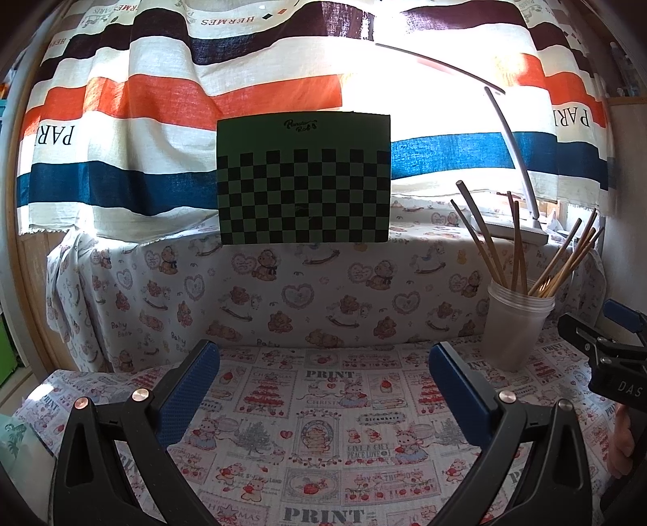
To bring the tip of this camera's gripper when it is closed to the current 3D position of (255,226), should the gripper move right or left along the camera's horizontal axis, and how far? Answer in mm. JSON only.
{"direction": "left", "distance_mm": 66}

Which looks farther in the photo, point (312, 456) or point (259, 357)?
point (259, 357)

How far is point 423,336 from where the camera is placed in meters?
0.313

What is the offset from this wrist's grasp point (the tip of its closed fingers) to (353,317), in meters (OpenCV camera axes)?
(0.039, 0.023, 0.169)

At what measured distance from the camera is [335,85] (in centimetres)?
31.4

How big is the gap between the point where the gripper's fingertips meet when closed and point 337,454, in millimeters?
119

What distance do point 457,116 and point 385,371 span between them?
40.8cm

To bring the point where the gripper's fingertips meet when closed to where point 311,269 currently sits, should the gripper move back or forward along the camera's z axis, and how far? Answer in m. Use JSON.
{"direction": "forward", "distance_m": 0.146}

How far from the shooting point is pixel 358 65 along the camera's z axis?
30.7 cm

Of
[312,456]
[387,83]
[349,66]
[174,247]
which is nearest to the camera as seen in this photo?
[312,456]

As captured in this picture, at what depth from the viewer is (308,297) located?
0.943 ft

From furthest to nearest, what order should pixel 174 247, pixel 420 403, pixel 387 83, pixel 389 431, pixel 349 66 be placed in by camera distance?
pixel 387 83, pixel 349 66, pixel 174 247, pixel 420 403, pixel 389 431

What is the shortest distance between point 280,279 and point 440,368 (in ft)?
0.714

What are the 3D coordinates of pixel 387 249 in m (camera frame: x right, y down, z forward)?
(0.074, -0.023, 0.272)

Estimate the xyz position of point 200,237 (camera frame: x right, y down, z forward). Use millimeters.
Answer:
(-145, -39, 271)

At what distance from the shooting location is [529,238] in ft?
0.879

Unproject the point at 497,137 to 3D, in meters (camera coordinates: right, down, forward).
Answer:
(0.295, -0.222, 0.295)

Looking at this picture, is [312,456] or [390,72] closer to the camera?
[312,456]

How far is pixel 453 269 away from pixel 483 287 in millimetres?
65

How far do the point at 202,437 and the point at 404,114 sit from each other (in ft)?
1.630

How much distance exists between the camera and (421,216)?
14.63 inches

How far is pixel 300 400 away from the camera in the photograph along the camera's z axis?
0.733 feet

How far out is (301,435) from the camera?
180 mm

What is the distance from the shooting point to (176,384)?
70 mm

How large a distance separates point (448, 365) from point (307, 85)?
0.363 metres

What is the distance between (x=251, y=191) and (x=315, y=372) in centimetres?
20.7

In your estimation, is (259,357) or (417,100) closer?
(259,357)
